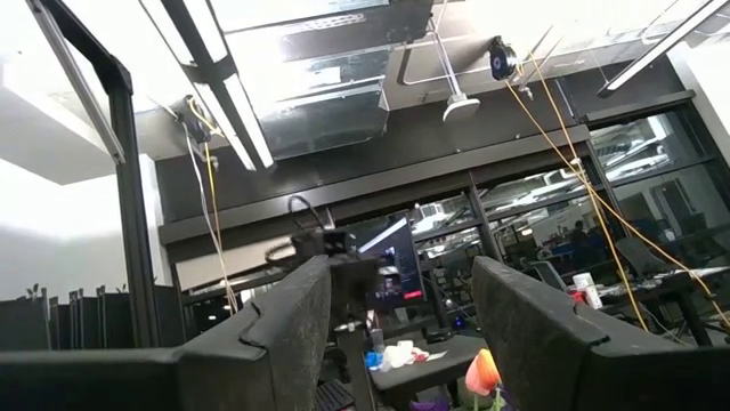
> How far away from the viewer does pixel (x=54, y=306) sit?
7.3 feet
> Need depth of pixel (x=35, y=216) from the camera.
9.1 feet
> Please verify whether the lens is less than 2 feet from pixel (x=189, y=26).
no
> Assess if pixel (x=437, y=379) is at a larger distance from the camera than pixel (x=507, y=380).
yes
